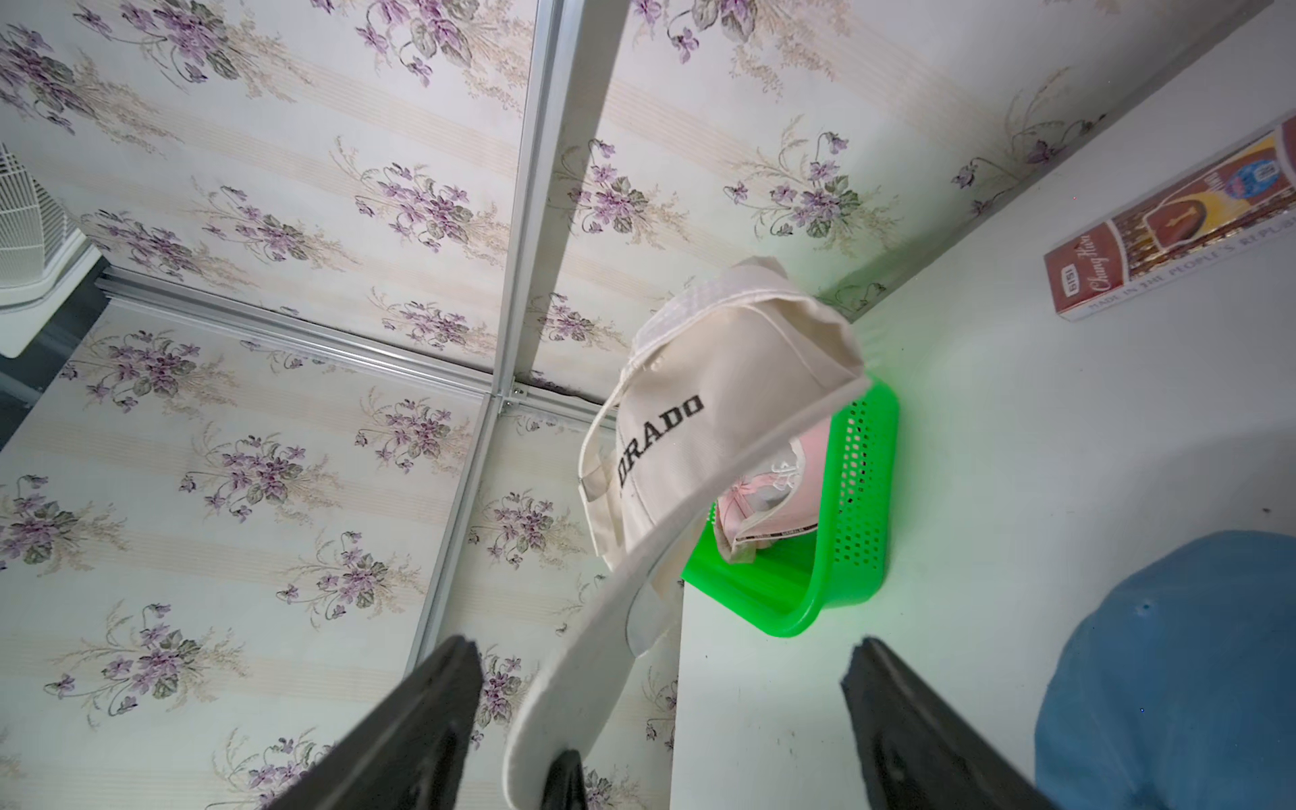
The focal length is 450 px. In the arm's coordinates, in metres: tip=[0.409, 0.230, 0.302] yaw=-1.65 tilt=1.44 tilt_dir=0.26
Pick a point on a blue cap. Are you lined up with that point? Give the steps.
Blue cap: at (1168, 715)
Going straight down, the gripper lands at: (1192, 733)
Gap right in the image ≈ -0.005 m
Gap up in the image ≈ 0.006 m
Image right, in the arm's axes = (cos(yaw), sin(yaw)) = (cos(-1.65), sin(-1.65)) = (-0.079, -0.997)
Image up, in the arm's axes = (-sin(yaw), cos(yaw)) = (0.997, -0.079)
Move = gap right · image right + gap up · image up = -0.005 · (-0.079, -0.997) + 0.006 · (0.997, -0.079) = (0.006, 0.005) m
New position = tip + move = (0.409, 0.230) + (0.006, 0.005) = (0.415, 0.235) m
Length of the move = √(0.006² + 0.005²) = 0.008 m
Lined up (within 0.02 m)? 0.008 < 0.02, so yes
